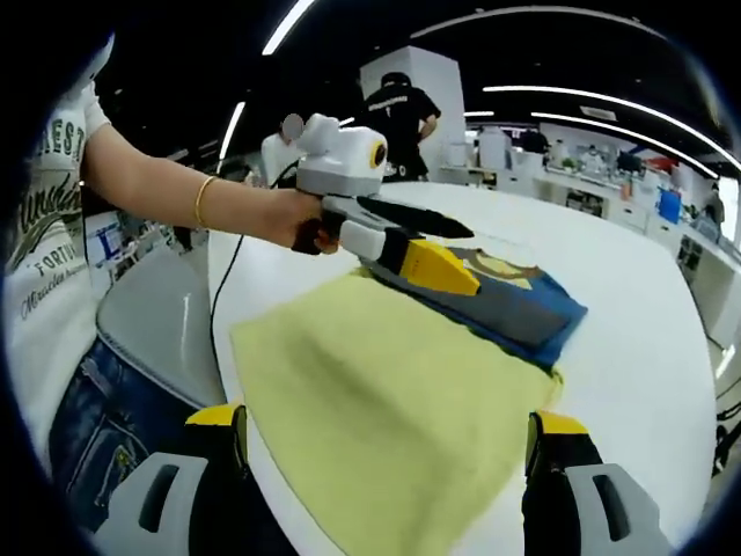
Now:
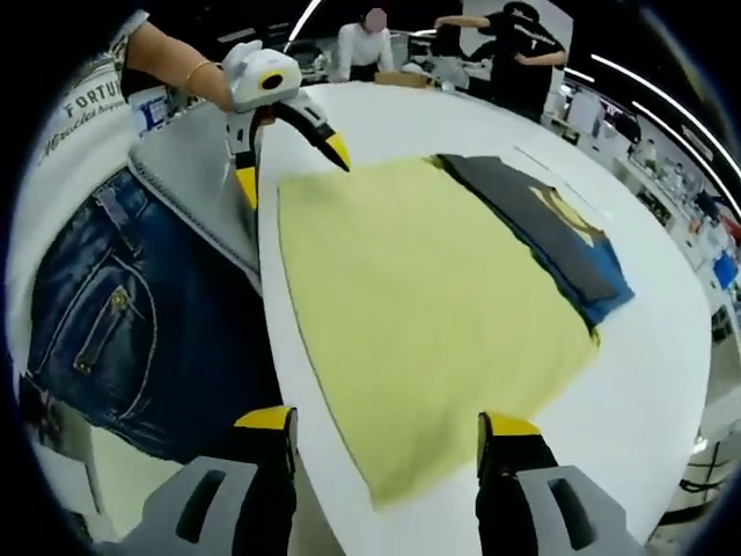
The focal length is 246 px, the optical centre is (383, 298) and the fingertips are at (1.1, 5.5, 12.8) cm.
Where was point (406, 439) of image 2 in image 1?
[392, 534]
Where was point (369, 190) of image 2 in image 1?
[308, 318]
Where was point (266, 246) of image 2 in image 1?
[232, 397]
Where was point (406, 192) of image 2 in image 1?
[341, 314]
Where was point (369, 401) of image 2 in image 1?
[351, 512]
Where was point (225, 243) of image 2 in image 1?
[198, 401]
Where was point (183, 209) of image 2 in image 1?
[152, 373]
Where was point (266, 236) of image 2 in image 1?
[231, 389]
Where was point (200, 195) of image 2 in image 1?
[166, 356]
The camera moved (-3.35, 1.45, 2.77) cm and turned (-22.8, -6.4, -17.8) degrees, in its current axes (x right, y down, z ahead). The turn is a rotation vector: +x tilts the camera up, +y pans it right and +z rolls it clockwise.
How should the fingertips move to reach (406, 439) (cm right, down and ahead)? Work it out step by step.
Same point in image 1: (392, 534)
Lens distortion: too large to triangulate
Depth ≈ 13.3 cm
Right of the camera ≈ 1.4 cm
Down from the camera ≈ 8.7 cm
From the fingertips = (right, down, depth) − fingertips = (1.4, 8.7, 13.3) − (1.1, 5.5, 12.8) = (0.3, 3.2, 0.5) cm
Would the fingertips close on that exact spot? no
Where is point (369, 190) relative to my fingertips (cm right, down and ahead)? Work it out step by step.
Same point in image 1: (308, 318)
Lens distortion: too large to triangulate
Depth ≈ 28.2 cm
Right of the camera ≈ -1.6 cm
Down from the camera ≈ -13.3 cm
From the fingertips = (right, down, depth) − fingertips = (-1.6, -13.3, 28.2) − (1.1, 5.5, 12.8) = (-2.7, -18.8, 15.4) cm
Would the fingertips close on that exact spot? no
